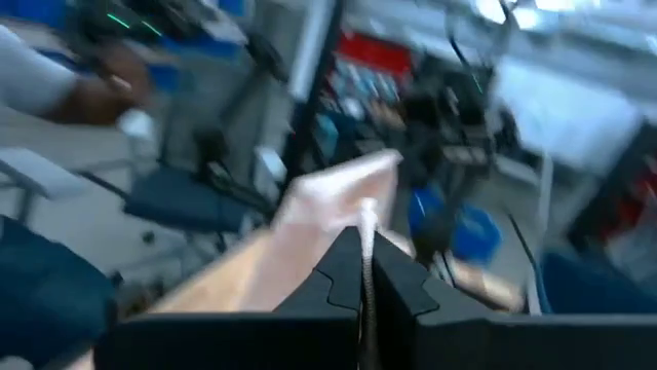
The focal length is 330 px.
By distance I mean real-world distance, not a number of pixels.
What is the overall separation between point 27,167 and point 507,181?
487.7 cm

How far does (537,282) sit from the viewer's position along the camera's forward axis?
0.38 meters

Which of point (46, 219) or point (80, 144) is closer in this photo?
point (46, 219)

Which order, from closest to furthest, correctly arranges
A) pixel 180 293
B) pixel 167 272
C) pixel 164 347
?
pixel 164 347 < pixel 180 293 < pixel 167 272

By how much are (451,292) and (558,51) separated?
569.0cm

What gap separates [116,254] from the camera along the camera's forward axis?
1784 mm

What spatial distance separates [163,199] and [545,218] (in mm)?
4269

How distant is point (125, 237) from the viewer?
192.1 cm

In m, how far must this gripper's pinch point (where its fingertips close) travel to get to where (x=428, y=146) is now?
0.34

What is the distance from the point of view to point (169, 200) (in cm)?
140.5

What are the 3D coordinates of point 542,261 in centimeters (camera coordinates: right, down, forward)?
(28.0, 9.9, 43.2)

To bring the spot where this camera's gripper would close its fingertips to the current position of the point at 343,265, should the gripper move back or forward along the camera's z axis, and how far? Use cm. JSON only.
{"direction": "back", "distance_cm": 3.2}

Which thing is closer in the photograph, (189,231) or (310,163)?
(310,163)

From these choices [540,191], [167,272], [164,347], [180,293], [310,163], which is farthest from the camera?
[540,191]

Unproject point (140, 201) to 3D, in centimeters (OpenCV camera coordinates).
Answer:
(-76.6, 6.5, 133.8)

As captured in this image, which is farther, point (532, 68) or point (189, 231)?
point (532, 68)

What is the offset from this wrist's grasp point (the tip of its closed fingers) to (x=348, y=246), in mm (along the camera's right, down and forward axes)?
(-5, -2, -19)

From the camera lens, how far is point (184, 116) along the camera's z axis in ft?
5.24

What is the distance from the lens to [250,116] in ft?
5.31

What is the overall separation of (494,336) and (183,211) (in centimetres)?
147.4

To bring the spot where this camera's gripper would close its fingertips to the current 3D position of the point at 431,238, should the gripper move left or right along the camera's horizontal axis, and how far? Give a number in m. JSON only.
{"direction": "right", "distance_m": 0.208}

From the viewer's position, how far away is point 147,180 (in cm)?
149.9

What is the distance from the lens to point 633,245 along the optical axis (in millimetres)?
2965

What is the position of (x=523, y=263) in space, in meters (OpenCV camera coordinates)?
(1.707, 0.684, 2.903)

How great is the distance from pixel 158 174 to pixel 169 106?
1.075ft

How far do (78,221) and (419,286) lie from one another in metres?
2.39

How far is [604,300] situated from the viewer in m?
0.42
